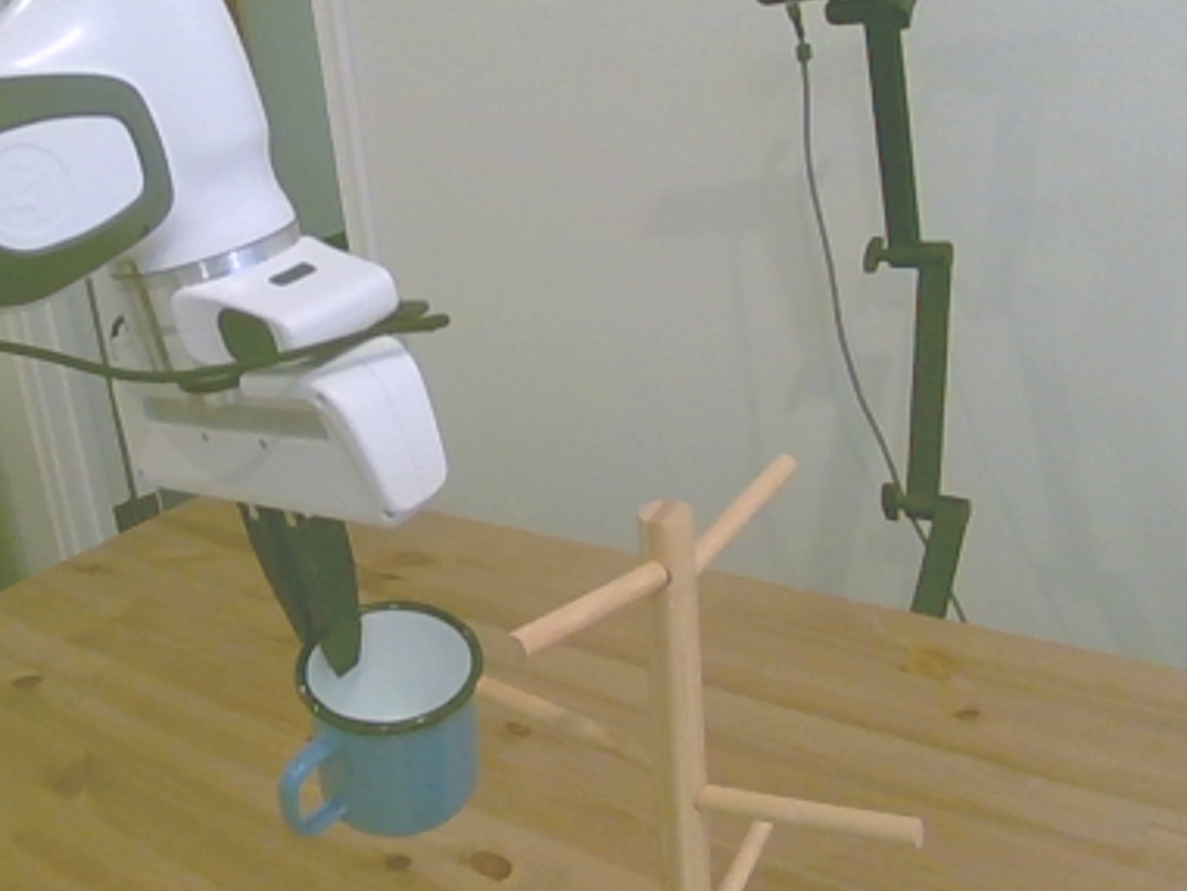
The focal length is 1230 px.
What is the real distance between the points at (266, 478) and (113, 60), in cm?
19.5
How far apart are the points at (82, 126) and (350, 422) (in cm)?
15.3
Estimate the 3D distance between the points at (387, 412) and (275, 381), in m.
0.049
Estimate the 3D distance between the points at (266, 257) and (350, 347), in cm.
5.6
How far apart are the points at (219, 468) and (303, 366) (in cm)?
11.2
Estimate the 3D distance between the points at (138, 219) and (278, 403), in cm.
10.5
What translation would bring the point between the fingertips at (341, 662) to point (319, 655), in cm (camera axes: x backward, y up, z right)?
0.7, 0.5, -1.0
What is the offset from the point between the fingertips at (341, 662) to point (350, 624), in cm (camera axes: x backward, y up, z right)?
1.2, 2.1, 0.5
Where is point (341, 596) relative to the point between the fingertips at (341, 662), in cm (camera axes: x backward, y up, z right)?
2.0, 3.7, 0.2
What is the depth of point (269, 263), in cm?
52.4
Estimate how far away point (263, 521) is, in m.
0.588
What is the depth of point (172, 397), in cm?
59.3
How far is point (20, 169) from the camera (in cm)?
44.7
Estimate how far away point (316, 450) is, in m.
0.524
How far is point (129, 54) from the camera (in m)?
0.486
